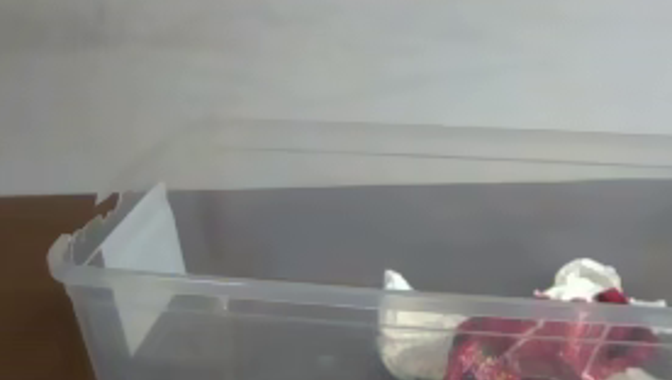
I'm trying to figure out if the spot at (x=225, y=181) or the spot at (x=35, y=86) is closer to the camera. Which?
That's the spot at (x=225, y=181).

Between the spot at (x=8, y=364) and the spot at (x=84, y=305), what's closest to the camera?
I'd say the spot at (x=84, y=305).

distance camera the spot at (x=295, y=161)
Looks like 46.8cm.

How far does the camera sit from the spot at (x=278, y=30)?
Somewhere near 58.4cm.

